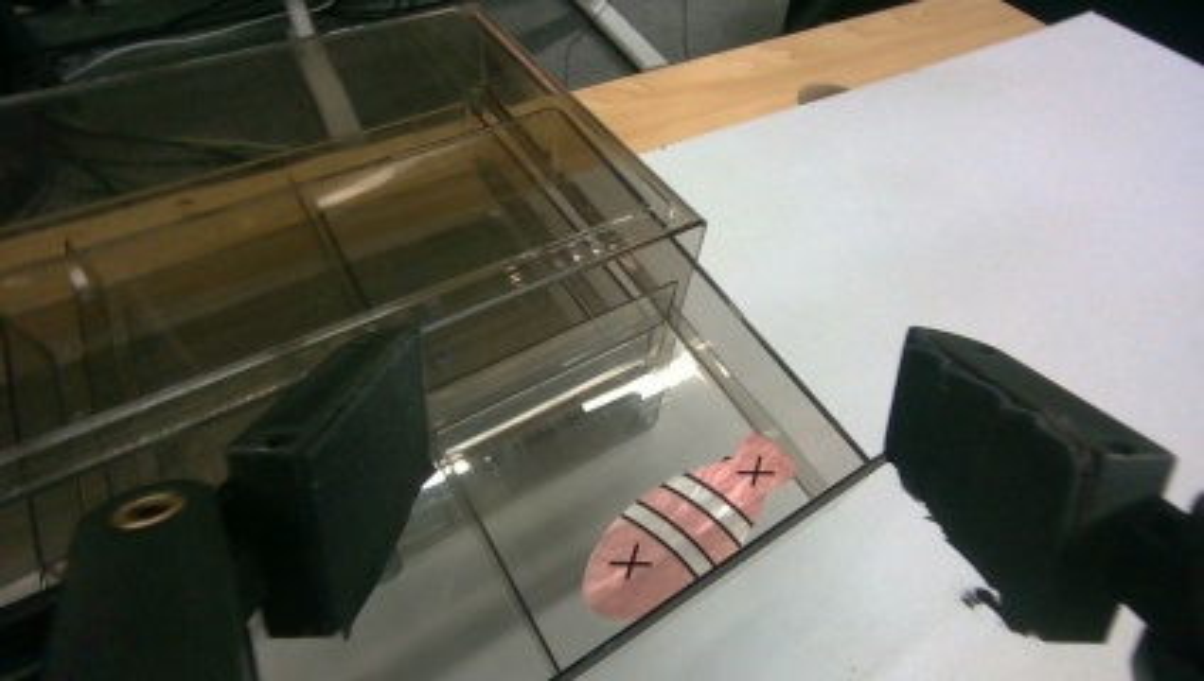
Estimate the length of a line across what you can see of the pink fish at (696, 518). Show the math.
True size ≈ 5.7 cm
Opposite edges: (585, 594), (787, 457)
Size in the image = √((787 - 585)² + (594 - 457)²) = 244 px
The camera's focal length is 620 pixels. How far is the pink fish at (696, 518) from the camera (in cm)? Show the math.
Depth = focal length × true size / size in the image = 620 × 5.7 / 244 = 14.5 cm
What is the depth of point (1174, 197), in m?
0.344
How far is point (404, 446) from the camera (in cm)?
8.7
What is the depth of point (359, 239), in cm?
26.8
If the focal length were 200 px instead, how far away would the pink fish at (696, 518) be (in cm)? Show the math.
Depth = focal length × true size / size in the image = 200 × 5.7 / 244 = 4.7 cm
